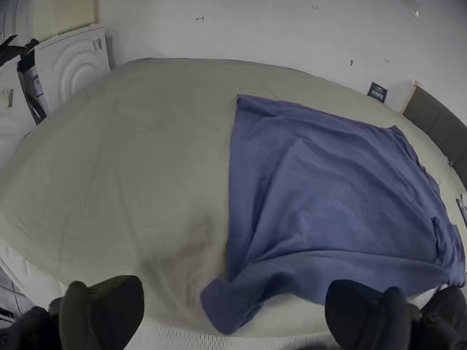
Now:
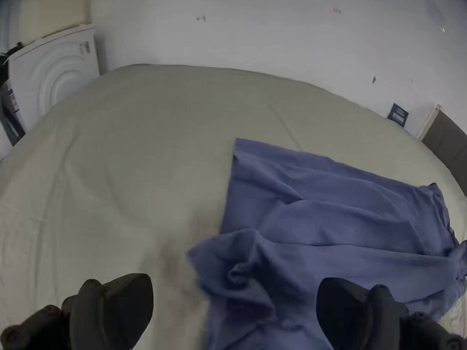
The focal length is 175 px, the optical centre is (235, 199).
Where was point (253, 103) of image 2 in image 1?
[247, 80]
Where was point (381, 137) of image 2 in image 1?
[354, 104]
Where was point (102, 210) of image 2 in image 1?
[158, 126]
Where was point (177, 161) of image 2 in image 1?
[202, 105]
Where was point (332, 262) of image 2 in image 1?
[301, 144]
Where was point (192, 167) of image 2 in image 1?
[212, 107]
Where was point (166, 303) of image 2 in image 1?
[206, 156]
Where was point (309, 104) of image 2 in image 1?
[290, 81]
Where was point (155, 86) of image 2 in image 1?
[170, 72]
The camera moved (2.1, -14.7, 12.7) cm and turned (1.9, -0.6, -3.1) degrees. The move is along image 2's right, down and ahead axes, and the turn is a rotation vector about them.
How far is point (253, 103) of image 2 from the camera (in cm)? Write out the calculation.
Same point in image 1: (247, 80)
Lens distortion: too large to triangulate
Depth by eye ~ 38.9 cm
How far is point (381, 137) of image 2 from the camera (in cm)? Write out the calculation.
Same point in image 1: (354, 104)
Lens distortion: too large to triangulate
Depth by eye ~ 45.9 cm
